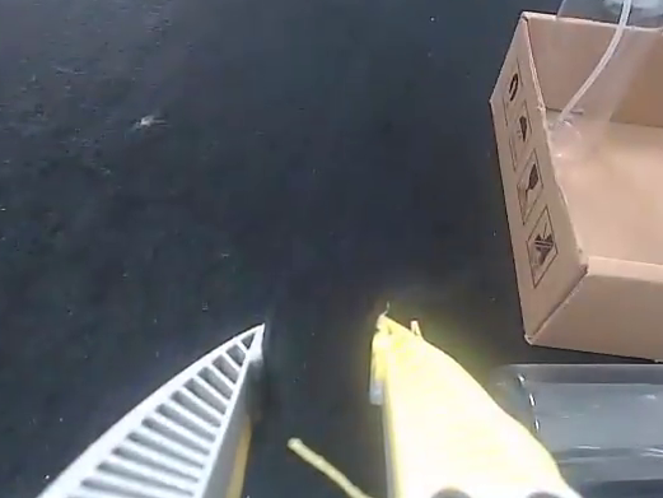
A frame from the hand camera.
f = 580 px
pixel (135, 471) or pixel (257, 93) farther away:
pixel (257, 93)
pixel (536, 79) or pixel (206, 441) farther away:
pixel (536, 79)
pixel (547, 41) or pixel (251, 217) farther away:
pixel (547, 41)
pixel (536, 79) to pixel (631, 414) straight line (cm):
15.0
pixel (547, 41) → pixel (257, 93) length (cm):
14.5
